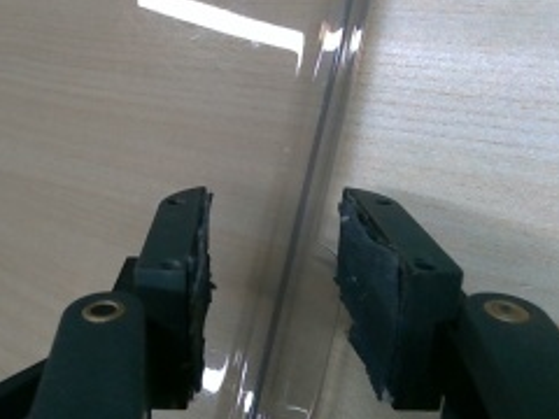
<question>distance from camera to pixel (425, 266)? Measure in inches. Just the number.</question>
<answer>3</answer>
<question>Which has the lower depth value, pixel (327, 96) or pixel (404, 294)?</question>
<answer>pixel (404, 294)</answer>
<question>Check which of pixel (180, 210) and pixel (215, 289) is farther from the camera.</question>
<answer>pixel (215, 289)</answer>
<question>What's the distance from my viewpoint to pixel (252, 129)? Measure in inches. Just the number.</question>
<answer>5</answer>
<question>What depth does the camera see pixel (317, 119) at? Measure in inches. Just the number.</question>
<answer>5</answer>
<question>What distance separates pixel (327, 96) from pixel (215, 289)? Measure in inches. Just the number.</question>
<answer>2</answer>
